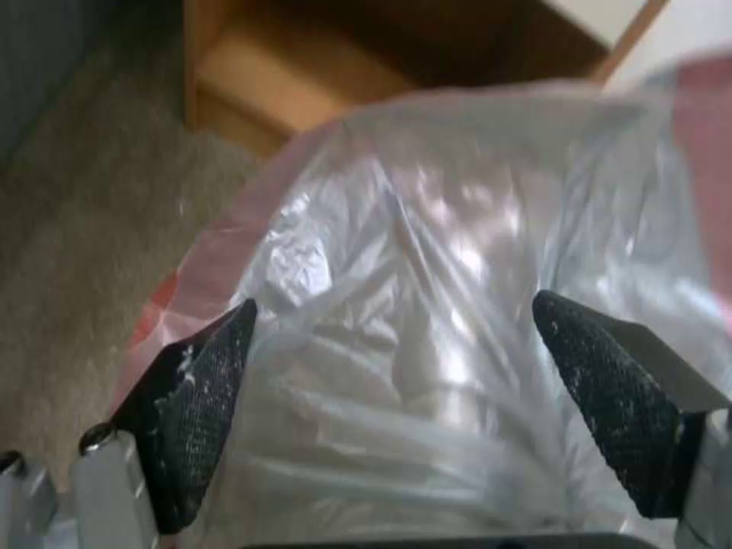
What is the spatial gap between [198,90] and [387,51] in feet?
0.98

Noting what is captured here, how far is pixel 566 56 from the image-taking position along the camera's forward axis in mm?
420

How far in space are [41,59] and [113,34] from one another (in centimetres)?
12.3

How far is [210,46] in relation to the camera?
44.8 centimetres

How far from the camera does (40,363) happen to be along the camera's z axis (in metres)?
0.33

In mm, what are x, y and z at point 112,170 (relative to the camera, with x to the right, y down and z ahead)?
(-294, -94, 424)

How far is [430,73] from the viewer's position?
2.031 ft

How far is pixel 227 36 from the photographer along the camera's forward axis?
476 mm

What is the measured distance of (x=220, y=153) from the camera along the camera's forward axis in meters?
0.49

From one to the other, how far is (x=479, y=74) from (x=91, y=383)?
645mm

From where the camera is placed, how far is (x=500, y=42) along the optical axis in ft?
1.98

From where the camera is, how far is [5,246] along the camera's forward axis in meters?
0.35

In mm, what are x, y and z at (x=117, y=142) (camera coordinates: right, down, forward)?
(-298, -122, 439)

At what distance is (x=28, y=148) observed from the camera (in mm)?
397

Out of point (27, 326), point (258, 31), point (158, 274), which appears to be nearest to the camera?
point (27, 326)

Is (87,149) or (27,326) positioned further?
(87,149)

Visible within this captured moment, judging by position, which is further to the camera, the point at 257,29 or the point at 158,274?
the point at 257,29

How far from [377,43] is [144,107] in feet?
1.14

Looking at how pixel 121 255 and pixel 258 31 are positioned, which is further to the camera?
pixel 258 31

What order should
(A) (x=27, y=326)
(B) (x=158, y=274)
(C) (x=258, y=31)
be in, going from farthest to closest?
1. (C) (x=258, y=31)
2. (B) (x=158, y=274)
3. (A) (x=27, y=326)

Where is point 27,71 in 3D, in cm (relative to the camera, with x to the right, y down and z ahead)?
(-34.6, -15.9, 37.4)

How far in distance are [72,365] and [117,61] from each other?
313 mm

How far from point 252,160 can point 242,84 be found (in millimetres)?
76
